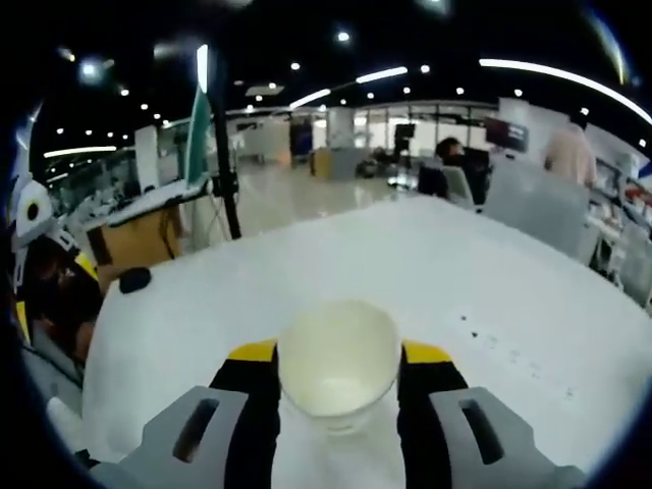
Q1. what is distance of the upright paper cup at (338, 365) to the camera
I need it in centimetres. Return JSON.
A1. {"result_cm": 11}

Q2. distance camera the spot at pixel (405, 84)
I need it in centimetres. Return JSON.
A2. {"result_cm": 396}

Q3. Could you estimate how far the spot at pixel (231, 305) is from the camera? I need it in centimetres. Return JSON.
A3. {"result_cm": 30}

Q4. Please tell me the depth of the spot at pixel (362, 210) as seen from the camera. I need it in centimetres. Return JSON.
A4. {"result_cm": 71}

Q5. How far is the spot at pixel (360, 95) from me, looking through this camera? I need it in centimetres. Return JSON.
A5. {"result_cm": 457}

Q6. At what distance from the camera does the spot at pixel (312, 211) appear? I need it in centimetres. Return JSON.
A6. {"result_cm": 338}

